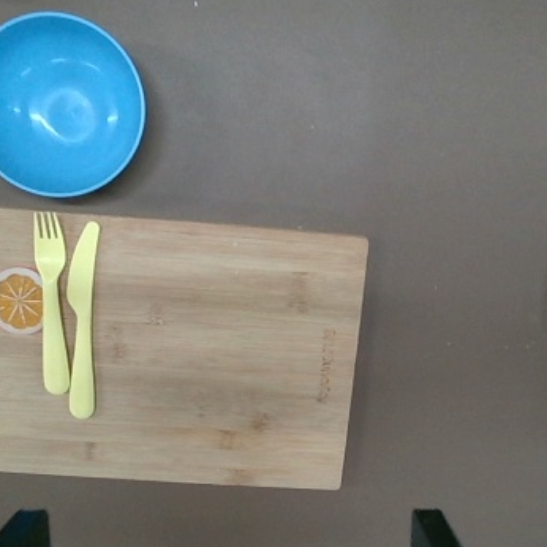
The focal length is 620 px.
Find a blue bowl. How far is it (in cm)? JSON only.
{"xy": [52, 90], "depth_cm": 49.3}
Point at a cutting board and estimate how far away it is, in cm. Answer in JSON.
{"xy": [228, 324], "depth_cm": 54.0}
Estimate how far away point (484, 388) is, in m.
0.578
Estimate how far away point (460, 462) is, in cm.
59.0
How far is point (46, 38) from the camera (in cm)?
46.9
